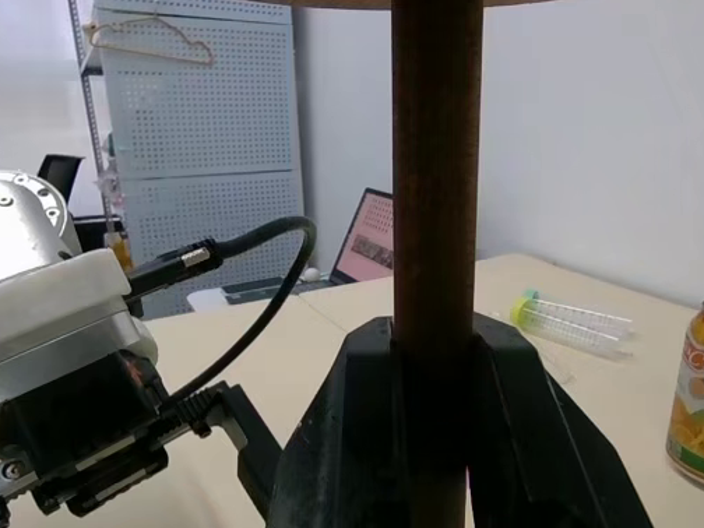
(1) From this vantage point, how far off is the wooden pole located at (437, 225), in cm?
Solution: ~7 cm
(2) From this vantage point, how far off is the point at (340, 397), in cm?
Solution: ~7 cm
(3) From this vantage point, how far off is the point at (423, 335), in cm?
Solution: ~8 cm
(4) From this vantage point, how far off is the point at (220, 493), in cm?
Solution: ~34 cm
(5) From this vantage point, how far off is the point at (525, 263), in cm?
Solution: ~84 cm
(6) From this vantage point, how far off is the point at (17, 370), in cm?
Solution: ~15 cm
